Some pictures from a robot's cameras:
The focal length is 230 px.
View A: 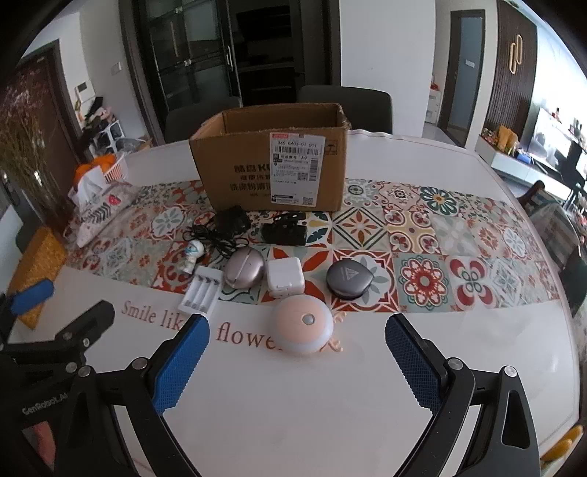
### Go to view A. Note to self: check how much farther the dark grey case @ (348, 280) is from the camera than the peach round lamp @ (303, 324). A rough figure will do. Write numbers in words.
four centimetres

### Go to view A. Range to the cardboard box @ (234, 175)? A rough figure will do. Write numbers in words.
thirty-three centimetres

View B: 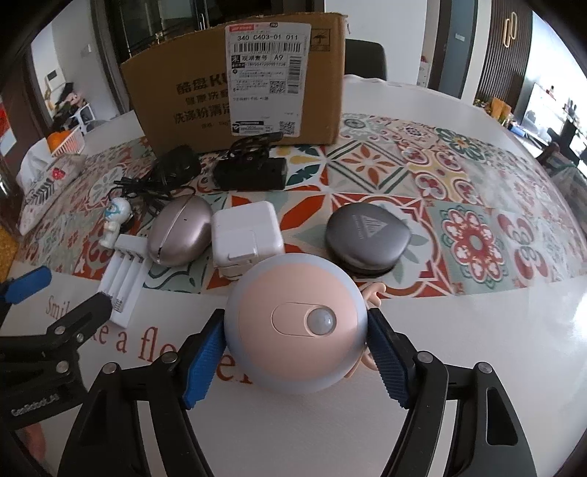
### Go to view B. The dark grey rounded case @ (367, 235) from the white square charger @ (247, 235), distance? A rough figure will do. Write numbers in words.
seven centimetres

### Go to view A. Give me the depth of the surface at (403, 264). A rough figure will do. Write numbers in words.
thirty-one centimetres

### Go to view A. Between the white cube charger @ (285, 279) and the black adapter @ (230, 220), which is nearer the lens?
the white cube charger

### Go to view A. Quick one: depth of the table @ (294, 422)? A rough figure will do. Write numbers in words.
nineteen centimetres

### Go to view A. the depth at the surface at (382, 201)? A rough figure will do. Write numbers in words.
forty centimetres

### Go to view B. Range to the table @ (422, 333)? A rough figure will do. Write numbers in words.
thirteen centimetres

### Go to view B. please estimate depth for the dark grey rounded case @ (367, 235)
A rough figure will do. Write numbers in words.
fourteen centimetres

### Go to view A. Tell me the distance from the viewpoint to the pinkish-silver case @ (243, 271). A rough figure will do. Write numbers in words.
twenty-nine centimetres

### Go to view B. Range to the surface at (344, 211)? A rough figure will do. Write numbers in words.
fifteen centimetres

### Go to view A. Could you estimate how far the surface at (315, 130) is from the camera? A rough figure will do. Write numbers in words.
twenty-six centimetres

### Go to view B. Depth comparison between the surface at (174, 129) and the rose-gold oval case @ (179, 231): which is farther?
the surface at (174, 129)

